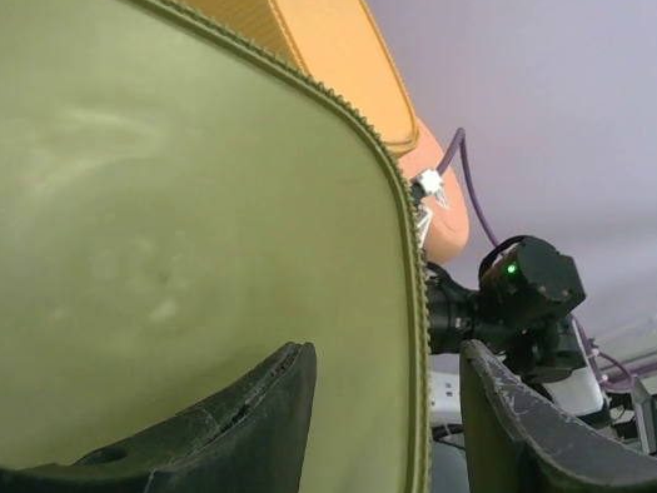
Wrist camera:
Query: Can you tell how far the point at 388,33 is from the camera?
Result: The point at 388,33 is at a depth of 73.7 cm.
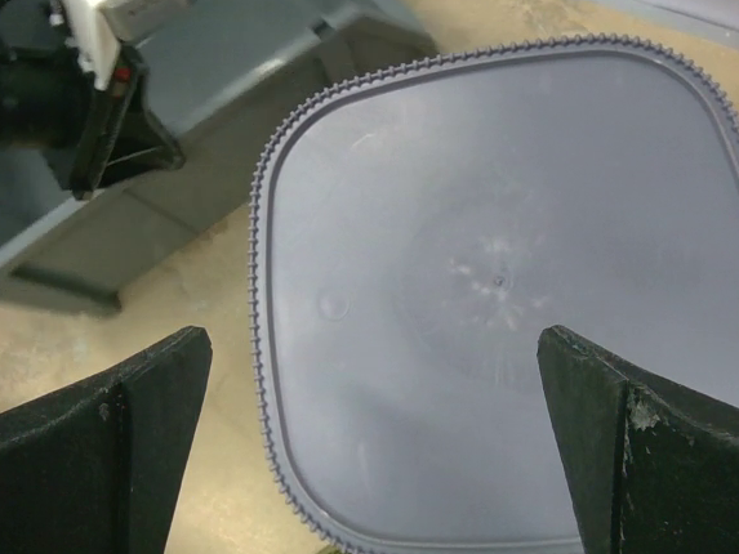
Query: Can you tell how far the point at 243,322 is from the camera?
Result: The point at 243,322 is at a depth of 54.6 cm.
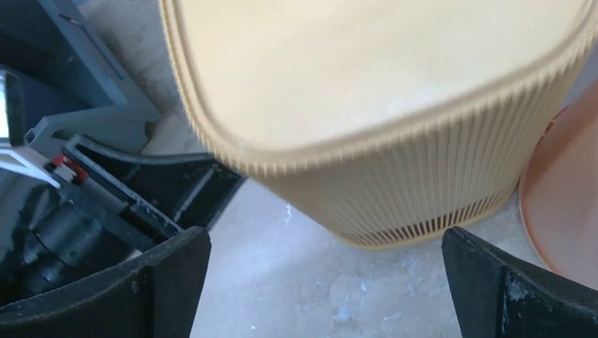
Query: Can you tell how far the point at 206,332 is from the camera?
Result: The point at 206,332 is at a depth of 53.3 cm.
